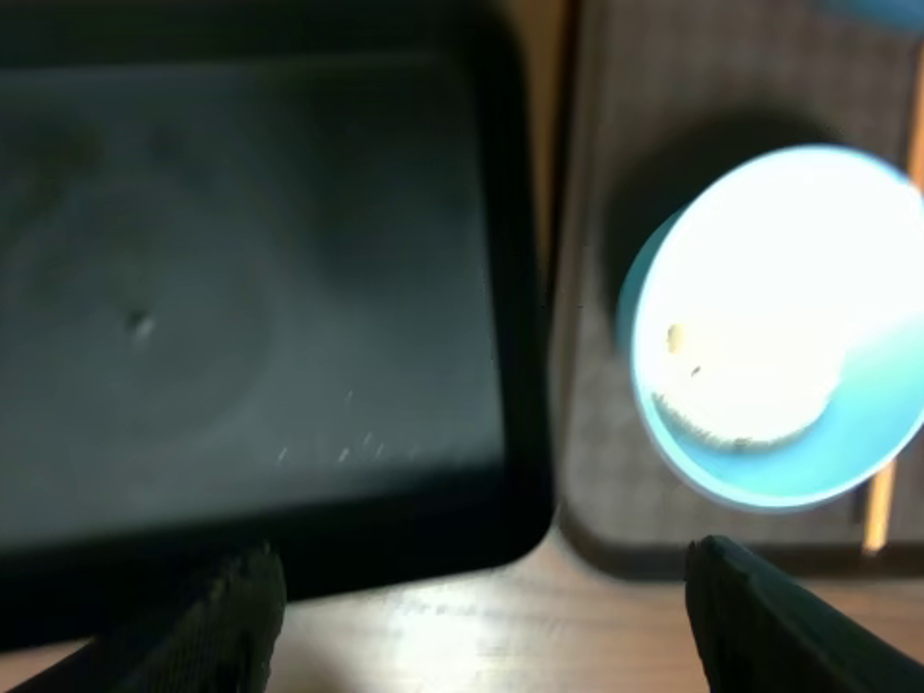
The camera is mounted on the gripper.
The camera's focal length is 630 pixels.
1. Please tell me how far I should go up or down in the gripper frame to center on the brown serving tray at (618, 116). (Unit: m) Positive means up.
+0.047
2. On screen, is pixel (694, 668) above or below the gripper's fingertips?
below
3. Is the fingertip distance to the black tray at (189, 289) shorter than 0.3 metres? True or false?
true
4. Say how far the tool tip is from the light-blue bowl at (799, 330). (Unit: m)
0.205
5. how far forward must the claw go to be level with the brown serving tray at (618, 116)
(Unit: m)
0.176
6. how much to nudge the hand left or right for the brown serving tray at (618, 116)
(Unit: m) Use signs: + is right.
+0.052
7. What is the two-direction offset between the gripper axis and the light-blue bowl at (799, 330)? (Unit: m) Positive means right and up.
(+0.129, -0.031)
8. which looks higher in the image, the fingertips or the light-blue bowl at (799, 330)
the light-blue bowl at (799, 330)
